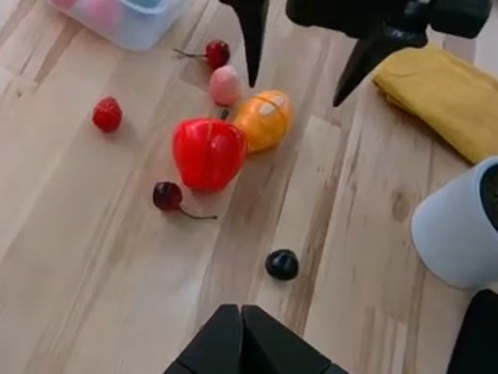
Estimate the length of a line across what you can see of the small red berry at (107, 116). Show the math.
Actual size ~ 2.8 cm
Opposite edges: (107, 96), (107, 132)
Size in pixels = 132 - 96 = 36 px
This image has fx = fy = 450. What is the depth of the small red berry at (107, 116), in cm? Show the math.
Distance from the camera = focal length * actual size / size in pixels = 450 * 2.8 / 36 = 35.0 cm
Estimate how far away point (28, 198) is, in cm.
32.8
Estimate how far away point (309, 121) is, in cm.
42.8
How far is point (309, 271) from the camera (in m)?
0.368
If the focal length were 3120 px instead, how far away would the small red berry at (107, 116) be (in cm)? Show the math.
Distance from the camera = focal length * actual size / size in pixels = 3120 * 2.8 / 36 = 242.7 cm
